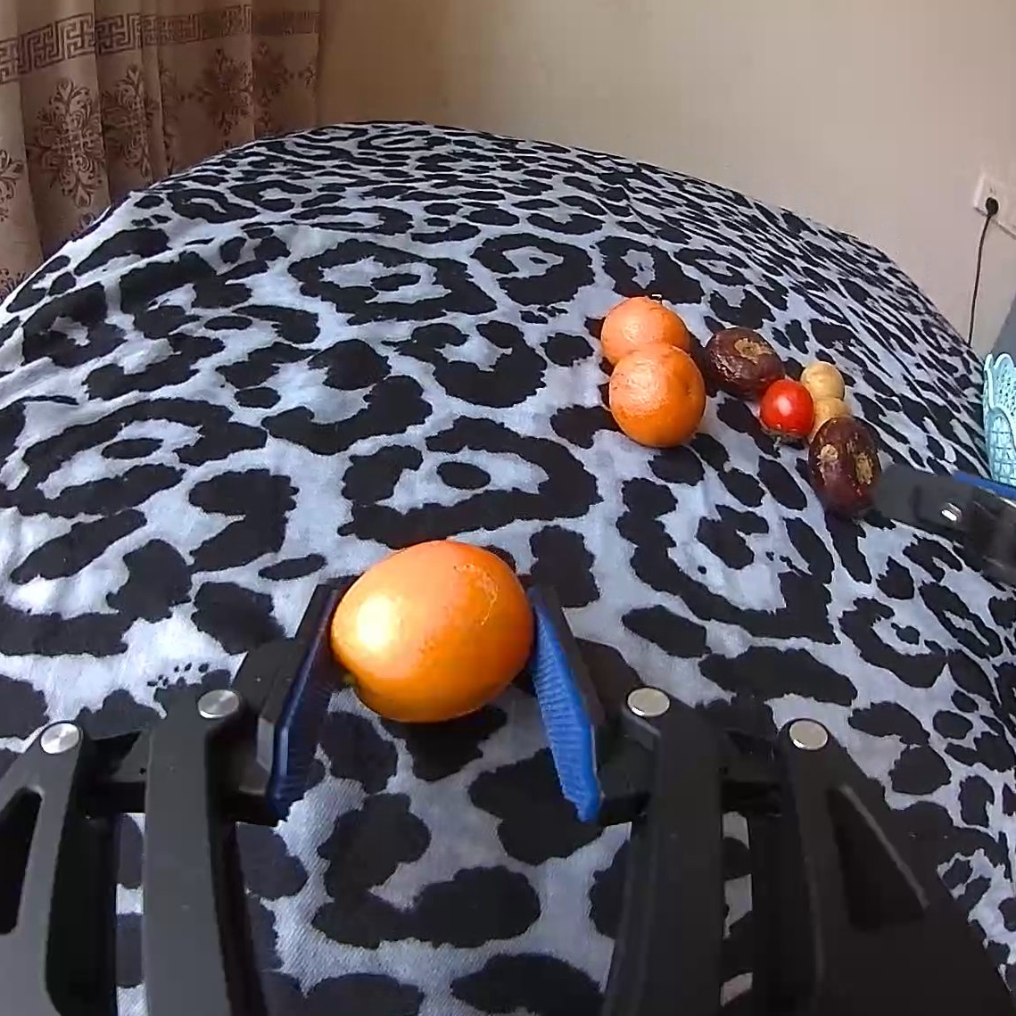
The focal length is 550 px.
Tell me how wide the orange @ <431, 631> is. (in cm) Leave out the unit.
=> 3.8
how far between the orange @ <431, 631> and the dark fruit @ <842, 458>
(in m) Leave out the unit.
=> 0.186
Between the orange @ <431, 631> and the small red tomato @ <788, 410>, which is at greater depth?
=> small red tomato
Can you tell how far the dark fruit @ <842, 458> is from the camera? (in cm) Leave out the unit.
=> 17.7
